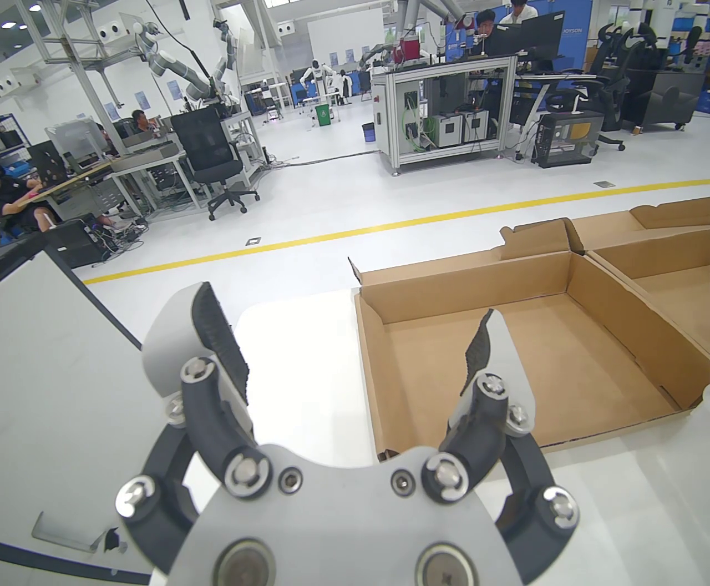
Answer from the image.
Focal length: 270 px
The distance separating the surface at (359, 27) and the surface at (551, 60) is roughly 4.84 meters.
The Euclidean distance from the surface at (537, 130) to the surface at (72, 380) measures 3.80 meters.
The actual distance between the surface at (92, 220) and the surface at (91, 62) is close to 2.30 meters.
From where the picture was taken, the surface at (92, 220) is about 2.65 meters away.
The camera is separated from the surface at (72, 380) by 0.41 meters.
